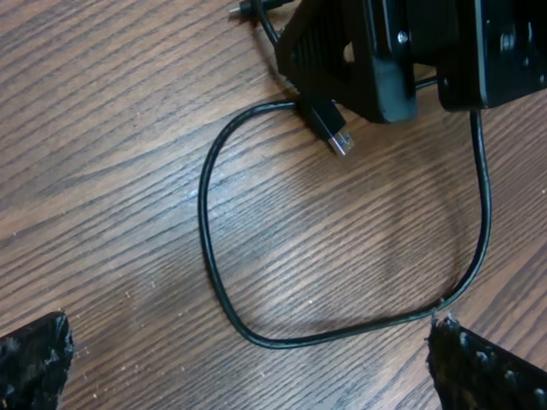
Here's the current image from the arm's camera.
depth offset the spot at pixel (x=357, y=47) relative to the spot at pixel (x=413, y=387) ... -7.4 cm
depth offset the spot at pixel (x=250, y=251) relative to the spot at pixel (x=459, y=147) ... -3.2 cm
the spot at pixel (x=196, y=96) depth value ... 19.8 cm
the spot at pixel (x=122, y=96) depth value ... 19.1 cm
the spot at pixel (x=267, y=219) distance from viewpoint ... 19.5 cm
